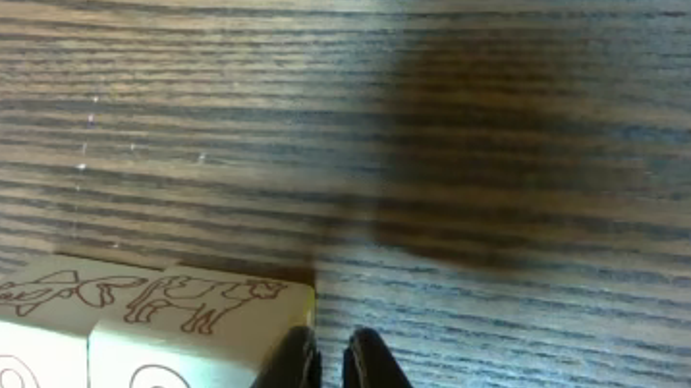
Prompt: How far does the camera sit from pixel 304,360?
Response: 8.4 cm

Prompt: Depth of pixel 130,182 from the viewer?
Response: 12.8 cm

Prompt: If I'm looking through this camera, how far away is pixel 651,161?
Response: 10.4 cm

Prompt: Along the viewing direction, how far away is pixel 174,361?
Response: 10.2 cm

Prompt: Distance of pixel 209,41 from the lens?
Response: 11.6 cm

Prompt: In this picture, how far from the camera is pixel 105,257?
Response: 13.5 cm

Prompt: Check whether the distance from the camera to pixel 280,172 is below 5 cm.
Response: No

